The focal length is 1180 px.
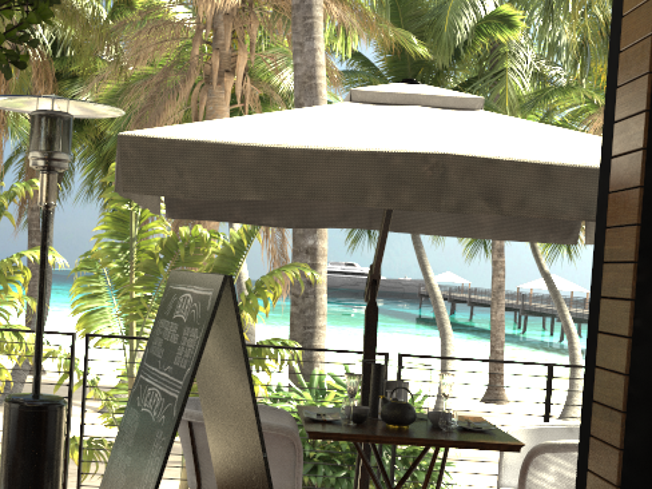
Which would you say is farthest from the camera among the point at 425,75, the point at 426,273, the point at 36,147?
the point at 425,75

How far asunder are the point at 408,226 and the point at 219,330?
3050 mm

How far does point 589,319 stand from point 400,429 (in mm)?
1315

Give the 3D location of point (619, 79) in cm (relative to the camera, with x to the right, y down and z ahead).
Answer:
(97, -55, 406)

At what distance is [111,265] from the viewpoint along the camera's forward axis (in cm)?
1258

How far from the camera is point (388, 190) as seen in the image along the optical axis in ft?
14.2

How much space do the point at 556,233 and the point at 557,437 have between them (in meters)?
1.46

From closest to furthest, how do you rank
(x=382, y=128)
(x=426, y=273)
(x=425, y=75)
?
(x=382, y=128) → (x=426, y=273) → (x=425, y=75)

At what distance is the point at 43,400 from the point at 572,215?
2.68 meters

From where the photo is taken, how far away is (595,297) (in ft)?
13.5

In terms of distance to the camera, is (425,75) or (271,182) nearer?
(271,182)

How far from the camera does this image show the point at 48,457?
219 inches

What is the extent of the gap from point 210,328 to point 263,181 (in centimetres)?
89

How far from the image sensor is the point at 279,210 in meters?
6.70

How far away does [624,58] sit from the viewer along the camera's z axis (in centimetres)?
403

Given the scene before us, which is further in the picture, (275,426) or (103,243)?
(103,243)

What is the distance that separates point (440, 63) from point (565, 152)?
27.9 meters

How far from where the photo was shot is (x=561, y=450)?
5.15 meters

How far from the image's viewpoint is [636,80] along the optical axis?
12.7ft

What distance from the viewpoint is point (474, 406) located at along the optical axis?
120 ft

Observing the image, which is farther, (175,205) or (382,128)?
(175,205)

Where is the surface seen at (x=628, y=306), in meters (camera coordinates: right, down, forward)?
(0.94, 0.20, 3.77)

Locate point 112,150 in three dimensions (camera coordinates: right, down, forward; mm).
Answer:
(-5851, -2581, 32375)
